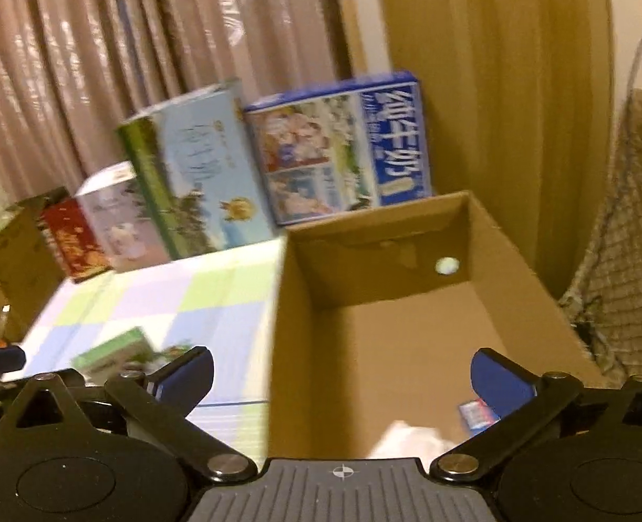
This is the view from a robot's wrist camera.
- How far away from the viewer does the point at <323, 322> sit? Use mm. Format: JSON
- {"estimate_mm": 489}
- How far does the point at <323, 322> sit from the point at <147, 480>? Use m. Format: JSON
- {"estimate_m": 0.442}
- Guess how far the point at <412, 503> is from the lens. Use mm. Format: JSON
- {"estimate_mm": 48}
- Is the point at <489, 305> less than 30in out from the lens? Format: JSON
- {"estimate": true}
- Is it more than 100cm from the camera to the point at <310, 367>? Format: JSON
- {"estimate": false}
